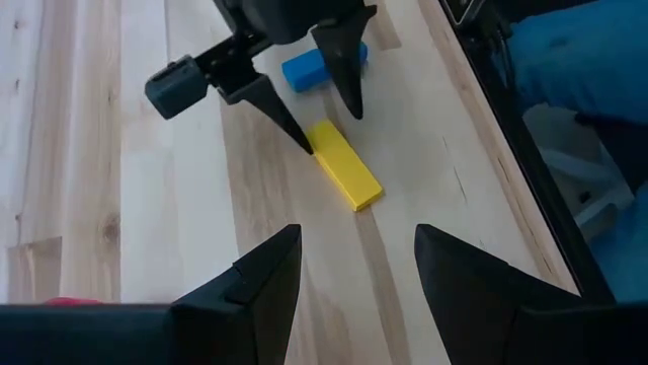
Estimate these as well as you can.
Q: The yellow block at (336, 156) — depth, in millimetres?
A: about 252 mm
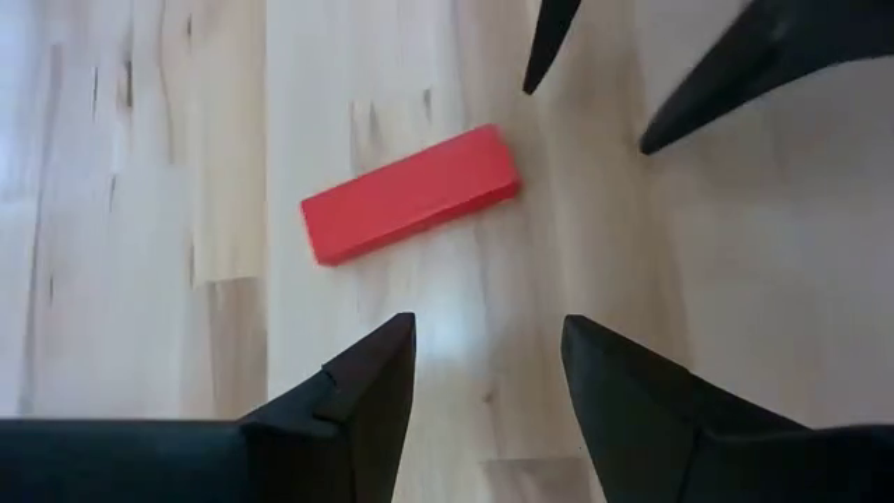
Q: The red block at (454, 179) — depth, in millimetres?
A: about 185 mm
